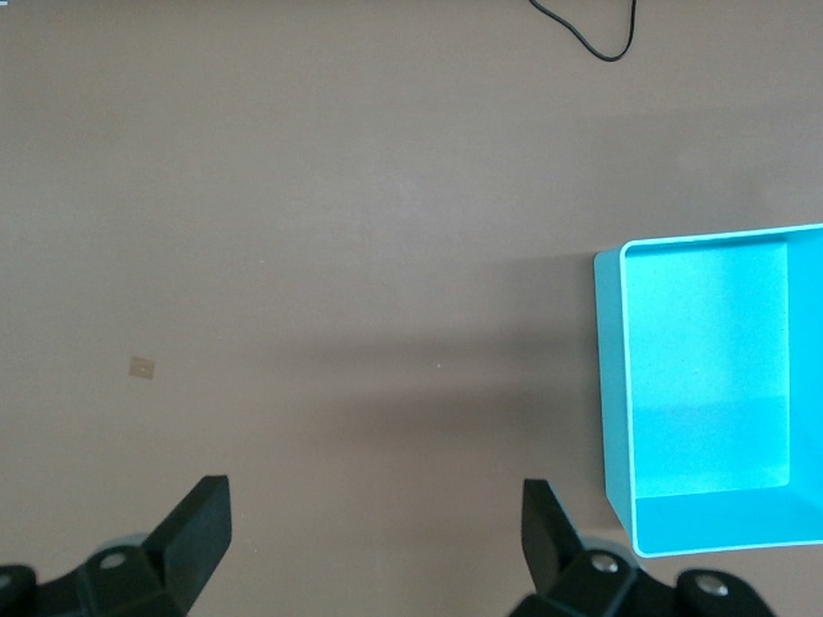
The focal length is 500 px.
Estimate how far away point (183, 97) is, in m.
0.555
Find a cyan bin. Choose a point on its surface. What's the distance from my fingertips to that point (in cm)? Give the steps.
Where the fingertips would meet: at (381, 491), depth: about 16.4 cm
Cyan bin: at (710, 320), depth: about 57.4 cm
Forward = object depth - fingertip depth = 57.4 - 16.4 = 41.0 cm
Right of the fingertips: about 35.4 cm
Down from the fingertips: about -4.8 cm
Distance = sqrt(forward^2 + right^2 + down^2) = sqrt(41.0^2 + 35.4^2 + (-4.8)^2) = 54.4 cm
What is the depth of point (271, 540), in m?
0.602
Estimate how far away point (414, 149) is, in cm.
55.9
